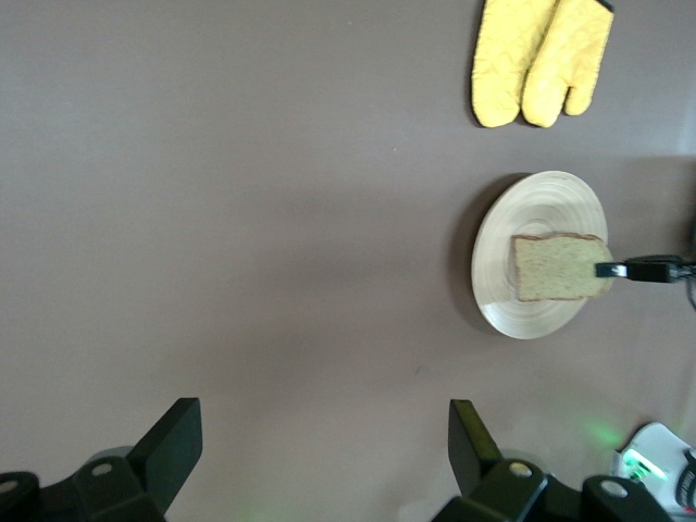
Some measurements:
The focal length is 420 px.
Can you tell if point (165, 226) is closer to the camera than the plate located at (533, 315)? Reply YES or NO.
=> YES
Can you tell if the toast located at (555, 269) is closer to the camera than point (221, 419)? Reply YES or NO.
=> NO
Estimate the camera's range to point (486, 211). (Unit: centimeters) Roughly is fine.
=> That's 72 cm.
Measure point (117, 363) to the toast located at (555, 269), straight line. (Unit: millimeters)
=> 717 mm or so.
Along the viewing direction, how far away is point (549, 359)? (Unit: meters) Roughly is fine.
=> Somewhere near 0.86 m.
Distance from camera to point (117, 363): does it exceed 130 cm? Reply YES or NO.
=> NO
